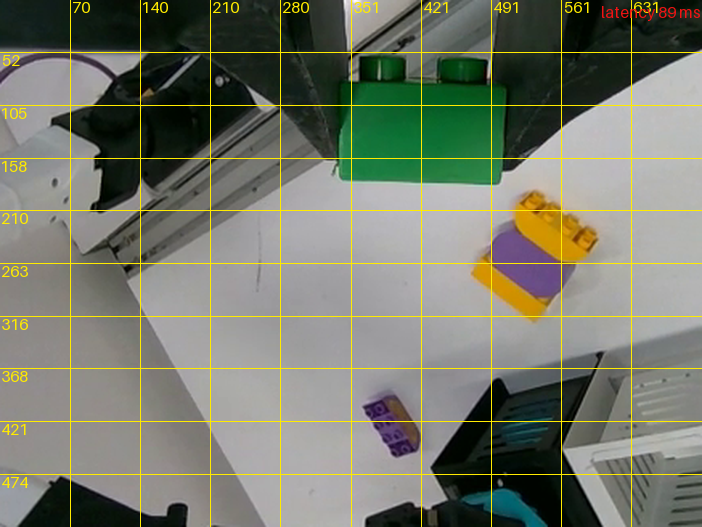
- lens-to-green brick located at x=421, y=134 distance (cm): 12.4
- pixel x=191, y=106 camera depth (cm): 63.8
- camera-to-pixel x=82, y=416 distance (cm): 80.2
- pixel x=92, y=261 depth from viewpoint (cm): 87.2
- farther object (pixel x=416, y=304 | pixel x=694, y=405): pixel x=416, y=304
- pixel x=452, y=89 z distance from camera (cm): 12.2
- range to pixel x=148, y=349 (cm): 89.1
